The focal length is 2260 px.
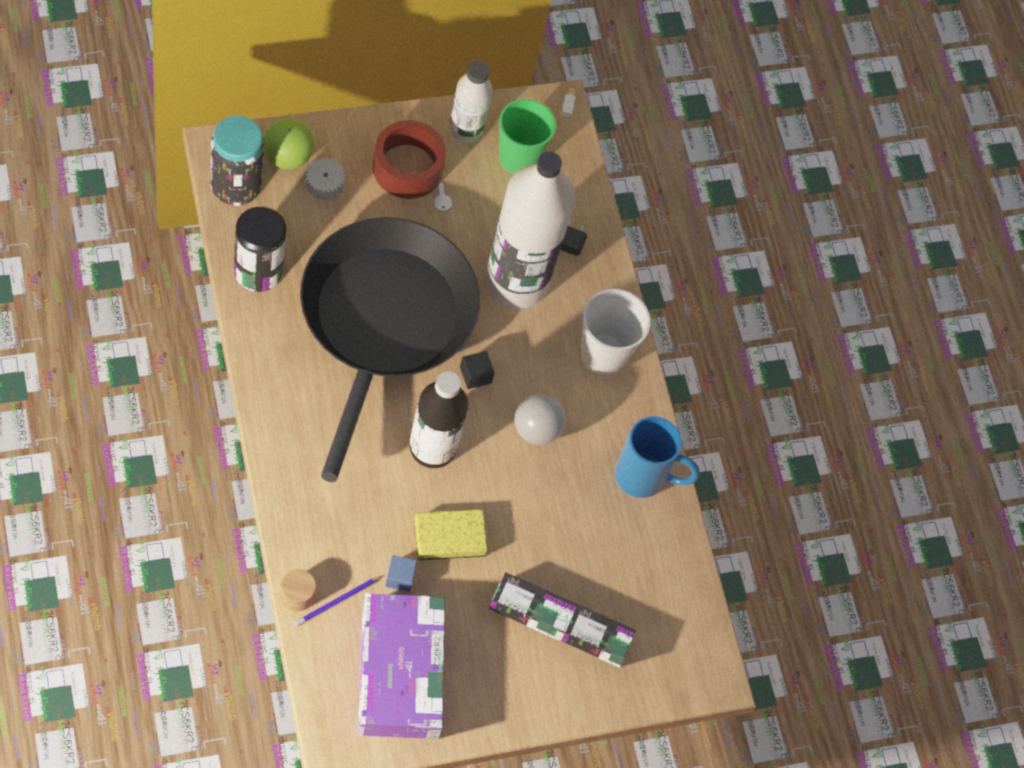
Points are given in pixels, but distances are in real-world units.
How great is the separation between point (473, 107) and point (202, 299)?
802 mm

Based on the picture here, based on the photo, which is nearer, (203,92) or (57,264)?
(203,92)

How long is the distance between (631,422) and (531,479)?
6.40 inches

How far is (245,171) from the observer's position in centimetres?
299.7

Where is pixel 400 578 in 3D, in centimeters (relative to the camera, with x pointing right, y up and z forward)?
(-14.0, -24.5, 284.2)

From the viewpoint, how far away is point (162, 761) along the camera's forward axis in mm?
3365

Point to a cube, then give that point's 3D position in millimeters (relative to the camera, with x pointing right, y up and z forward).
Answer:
[400, 573], at (-140, -239, 2845)

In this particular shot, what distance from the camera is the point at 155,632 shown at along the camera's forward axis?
135.81 inches

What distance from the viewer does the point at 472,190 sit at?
3140mm

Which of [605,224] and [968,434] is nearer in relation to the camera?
[605,224]

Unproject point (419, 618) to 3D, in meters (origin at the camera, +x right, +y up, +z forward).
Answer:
(-0.115, -0.291, 2.802)

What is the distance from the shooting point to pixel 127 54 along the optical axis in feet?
12.763

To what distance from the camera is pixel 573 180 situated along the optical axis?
316.8 centimetres

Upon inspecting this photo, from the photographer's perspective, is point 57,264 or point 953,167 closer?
point 57,264

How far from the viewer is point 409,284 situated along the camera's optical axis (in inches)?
120.40

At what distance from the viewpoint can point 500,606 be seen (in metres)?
2.851

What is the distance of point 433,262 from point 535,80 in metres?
0.987

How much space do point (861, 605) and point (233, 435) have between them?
104.2 cm
